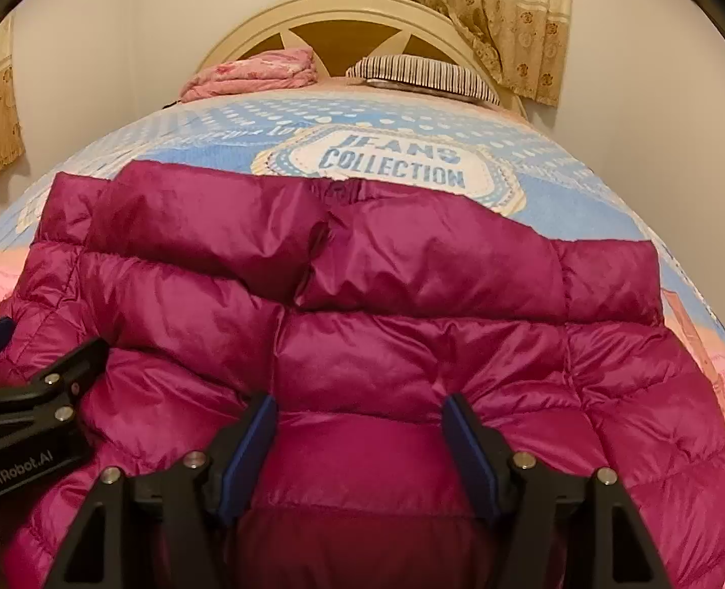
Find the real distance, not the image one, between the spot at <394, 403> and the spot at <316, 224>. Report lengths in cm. 7.9 centimetres.
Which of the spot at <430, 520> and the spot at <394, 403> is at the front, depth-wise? The spot at <430, 520>.
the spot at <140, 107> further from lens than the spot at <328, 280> Yes.
